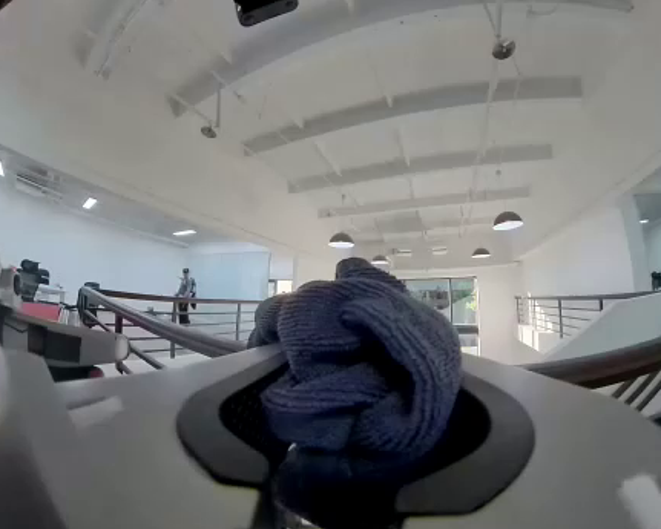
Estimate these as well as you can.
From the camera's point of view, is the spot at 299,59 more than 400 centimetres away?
no
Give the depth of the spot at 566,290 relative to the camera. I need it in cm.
About 304.7 centimetres.
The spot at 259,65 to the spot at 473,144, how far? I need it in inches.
132.1 inches
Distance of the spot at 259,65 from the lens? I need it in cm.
Estimated at 183.3 centimetres.
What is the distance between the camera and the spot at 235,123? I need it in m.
Depth: 3.088 metres.
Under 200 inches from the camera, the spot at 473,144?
yes
